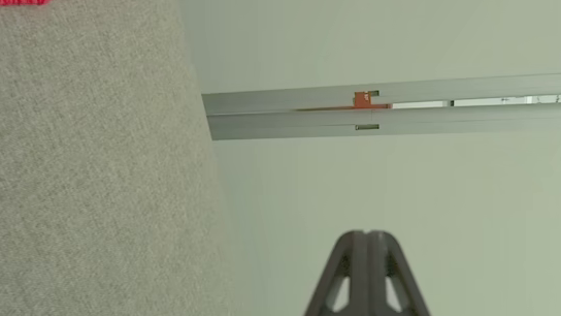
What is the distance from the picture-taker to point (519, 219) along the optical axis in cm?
75.1

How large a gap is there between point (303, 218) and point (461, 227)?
258 mm

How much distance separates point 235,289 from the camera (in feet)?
1.43

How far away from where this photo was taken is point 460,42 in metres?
0.67

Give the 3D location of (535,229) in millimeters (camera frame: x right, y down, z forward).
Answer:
(407, 112, 752)

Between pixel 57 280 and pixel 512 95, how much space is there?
2.090ft

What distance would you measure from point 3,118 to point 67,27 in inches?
2.44

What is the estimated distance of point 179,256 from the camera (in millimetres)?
338

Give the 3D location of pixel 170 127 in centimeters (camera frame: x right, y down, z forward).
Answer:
(-6.9, -1.9, 34.1)

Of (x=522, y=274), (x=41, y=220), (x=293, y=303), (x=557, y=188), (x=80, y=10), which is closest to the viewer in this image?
(x=41, y=220)

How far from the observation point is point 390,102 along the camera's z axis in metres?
0.73

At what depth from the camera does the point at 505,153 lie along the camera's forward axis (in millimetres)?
715

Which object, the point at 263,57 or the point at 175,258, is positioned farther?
the point at 263,57

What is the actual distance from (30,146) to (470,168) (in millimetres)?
645

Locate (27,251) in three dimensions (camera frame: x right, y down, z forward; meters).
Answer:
(-0.101, 0.038, 0.212)

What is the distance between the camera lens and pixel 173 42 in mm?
357

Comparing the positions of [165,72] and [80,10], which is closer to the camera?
[80,10]

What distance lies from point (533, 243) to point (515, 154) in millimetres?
163

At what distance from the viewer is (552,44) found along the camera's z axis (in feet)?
2.12

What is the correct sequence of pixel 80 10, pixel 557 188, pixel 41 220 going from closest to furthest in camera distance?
1. pixel 41 220
2. pixel 80 10
3. pixel 557 188

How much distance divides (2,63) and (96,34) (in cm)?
6.8

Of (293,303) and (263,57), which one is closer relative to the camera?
(263,57)

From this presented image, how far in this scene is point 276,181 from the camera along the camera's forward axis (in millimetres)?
808
